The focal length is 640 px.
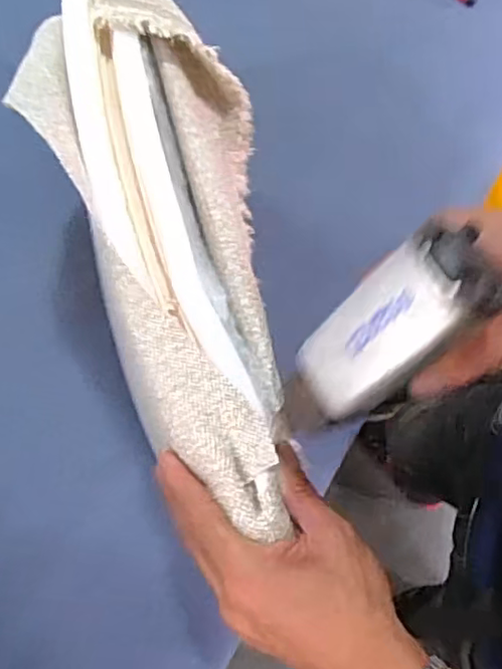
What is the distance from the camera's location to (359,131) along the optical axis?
72.7 cm

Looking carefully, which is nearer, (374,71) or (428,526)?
(374,71)

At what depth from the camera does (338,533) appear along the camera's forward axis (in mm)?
334

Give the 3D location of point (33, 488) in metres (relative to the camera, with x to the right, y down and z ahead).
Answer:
(-0.173, 0.123, 0.517)

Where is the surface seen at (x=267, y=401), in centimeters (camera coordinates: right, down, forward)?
(0.9, 3.7, 35.4)

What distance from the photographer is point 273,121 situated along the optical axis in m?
0.717

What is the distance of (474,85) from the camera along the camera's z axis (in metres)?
0.718

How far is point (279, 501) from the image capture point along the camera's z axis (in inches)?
13.18

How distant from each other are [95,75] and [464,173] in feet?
1.511

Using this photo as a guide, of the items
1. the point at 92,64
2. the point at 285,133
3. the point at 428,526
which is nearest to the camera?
the point at 92,64

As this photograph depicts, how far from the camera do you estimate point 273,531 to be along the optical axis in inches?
12.96

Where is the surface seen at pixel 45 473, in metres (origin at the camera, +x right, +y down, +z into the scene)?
(-0.164, 0.112, 0.520)

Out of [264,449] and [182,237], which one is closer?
[264,449]

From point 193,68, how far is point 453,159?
15.82 inches

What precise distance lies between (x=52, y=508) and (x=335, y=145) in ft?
1.585

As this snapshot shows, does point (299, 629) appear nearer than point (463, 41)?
Yes

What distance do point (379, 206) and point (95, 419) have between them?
0.396 meters

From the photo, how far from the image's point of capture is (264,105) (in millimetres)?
718

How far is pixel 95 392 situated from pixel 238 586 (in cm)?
26.6

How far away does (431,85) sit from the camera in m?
0.719

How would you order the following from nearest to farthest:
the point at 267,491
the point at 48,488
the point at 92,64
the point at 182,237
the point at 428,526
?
the point at 267,491 → the point at 182,237 → the point at 92,64 → the point at 48,488 → the point at 428,526

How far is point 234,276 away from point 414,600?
908 millimetres

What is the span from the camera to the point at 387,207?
72.4cm
